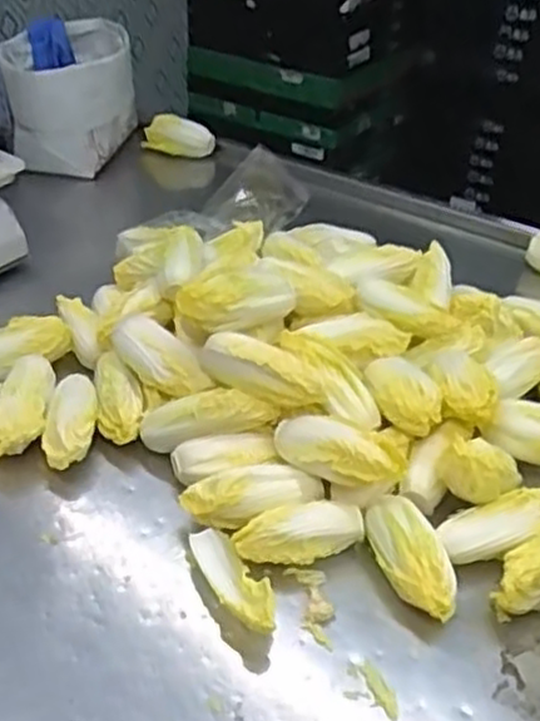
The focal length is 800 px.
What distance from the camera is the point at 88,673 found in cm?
58.8

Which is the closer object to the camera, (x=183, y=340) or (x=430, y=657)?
(x=430, y=657)

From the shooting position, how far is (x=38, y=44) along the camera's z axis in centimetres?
133.9

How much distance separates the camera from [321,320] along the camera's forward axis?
0.85 metres

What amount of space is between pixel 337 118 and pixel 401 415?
43.00 inches

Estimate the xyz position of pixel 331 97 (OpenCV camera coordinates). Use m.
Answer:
(0.116, -0.518, 1.675)

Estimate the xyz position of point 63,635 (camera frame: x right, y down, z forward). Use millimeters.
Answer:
(-167, 222, 616)

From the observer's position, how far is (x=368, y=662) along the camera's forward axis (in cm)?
61.3

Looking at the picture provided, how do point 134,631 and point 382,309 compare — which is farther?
point 382,309

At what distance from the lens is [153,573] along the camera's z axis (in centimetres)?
67.4

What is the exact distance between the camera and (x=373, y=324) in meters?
0.84

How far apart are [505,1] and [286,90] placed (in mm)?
434

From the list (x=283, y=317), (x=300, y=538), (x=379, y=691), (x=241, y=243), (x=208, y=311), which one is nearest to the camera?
(x=379, y=691)

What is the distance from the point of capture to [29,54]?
132.9 centimetres

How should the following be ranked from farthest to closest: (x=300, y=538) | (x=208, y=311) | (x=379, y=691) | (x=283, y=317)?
1. (x=283, y=317)
2. (x=208, y=311)
3. (x=300, y=538)
4. (x=379, y=691)

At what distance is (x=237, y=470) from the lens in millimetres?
722

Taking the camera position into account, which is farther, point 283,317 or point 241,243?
point 241,243

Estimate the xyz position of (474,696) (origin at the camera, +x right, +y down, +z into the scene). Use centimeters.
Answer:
(15.3, 25.3, 60.1)

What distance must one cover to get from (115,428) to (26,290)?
366 mm

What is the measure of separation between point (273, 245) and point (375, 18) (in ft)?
2.80

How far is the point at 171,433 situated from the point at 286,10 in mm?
1139

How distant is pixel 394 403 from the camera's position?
0.74 metres

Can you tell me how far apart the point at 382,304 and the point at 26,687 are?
504 mm
